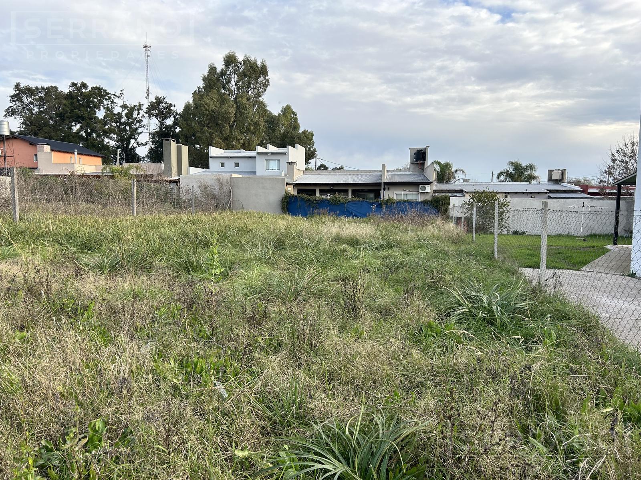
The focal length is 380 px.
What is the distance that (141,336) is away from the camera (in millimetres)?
3268

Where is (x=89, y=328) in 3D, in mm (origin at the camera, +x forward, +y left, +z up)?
(3346, 2044, -784)

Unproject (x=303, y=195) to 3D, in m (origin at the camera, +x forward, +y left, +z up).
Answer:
(23.92, 1.08, 2.82)

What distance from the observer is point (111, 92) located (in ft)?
149

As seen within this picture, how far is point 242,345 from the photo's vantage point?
3107mm

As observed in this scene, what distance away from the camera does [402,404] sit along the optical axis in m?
2.35

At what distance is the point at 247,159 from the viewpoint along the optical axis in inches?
1427

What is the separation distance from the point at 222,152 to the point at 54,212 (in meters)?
27.4

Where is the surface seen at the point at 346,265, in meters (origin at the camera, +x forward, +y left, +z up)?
(6.13, -0.42, -0.42)

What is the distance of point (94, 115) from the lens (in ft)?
151

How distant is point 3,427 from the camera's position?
2.07 metres

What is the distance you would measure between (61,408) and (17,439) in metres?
0.23

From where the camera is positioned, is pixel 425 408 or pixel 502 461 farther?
pixel 425 408

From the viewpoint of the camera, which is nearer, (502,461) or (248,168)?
(502,461)

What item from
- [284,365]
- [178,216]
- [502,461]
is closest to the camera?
[502,461]

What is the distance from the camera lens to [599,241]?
559 inches

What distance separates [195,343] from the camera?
313cm

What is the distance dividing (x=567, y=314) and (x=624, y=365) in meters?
1.24

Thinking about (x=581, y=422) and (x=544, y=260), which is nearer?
(x=581, y=422)

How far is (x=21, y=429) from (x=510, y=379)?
3.04 metres

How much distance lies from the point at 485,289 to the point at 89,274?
5.20 m

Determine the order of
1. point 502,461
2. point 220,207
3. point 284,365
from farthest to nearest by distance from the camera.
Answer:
point 220,207 > point 284,365 > point 502,461

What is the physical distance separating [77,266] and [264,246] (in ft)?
9.79
